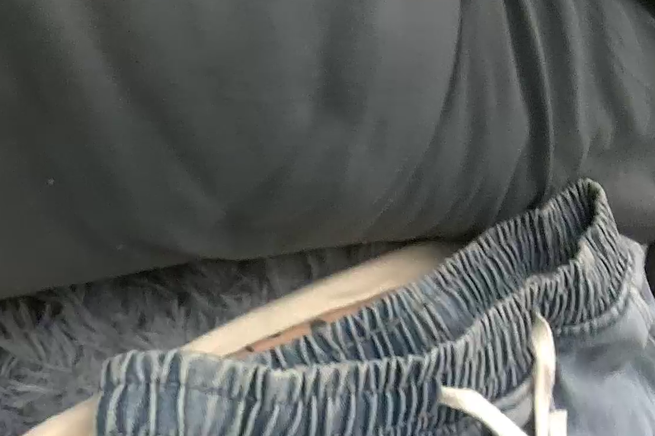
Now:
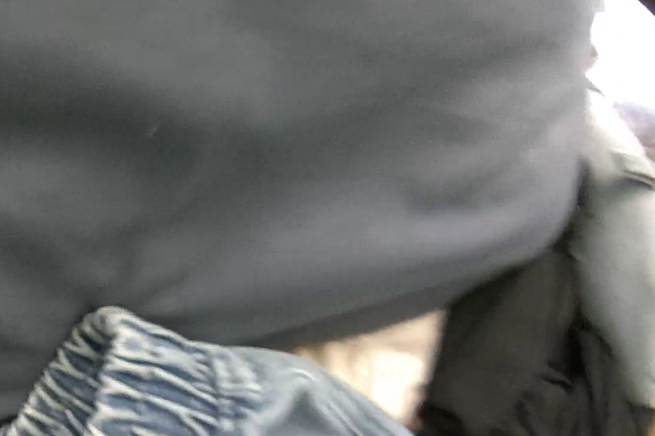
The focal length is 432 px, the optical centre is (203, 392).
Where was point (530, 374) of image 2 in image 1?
out of view
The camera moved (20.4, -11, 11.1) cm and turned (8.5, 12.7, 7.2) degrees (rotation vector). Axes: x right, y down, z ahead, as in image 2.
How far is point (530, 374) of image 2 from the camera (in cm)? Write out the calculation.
Same point in image 1: out of view, so can't triangulate
Depth: about 17.6 cm
